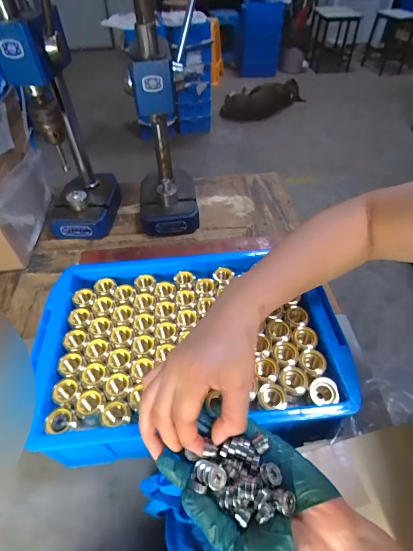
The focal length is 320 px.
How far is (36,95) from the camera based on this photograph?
51.3 cm

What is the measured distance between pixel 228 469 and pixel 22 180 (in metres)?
0.654

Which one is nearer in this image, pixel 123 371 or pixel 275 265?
pixel 275 265

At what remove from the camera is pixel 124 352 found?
1.269ft

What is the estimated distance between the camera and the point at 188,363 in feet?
0.834

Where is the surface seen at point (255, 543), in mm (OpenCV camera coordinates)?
(34, 185, 222)

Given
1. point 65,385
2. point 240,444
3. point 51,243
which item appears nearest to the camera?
point 240,444

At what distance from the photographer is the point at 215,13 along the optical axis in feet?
7.493

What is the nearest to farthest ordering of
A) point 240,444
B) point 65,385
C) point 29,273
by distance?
point 240,444 < point 65,385 < point 29,273

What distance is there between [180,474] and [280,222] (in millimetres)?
563

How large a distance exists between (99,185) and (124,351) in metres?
0.492

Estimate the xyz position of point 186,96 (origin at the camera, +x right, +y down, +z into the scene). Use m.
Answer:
(-0.120, -1.068, 1.915)

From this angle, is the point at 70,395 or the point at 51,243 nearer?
the point at 70,395

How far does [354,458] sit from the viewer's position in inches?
12.80

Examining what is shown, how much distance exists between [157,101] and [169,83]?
4.4 centimetres

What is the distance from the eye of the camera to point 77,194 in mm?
669

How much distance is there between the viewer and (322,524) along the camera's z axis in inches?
8.71

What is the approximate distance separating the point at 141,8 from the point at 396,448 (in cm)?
68.3

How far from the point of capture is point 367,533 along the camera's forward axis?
22.4 cm

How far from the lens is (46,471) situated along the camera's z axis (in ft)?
1.237

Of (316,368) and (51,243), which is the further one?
(51,243)

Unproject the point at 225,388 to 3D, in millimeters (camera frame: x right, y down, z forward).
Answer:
(15, 91, 259)

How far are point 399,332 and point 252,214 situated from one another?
0.816 m
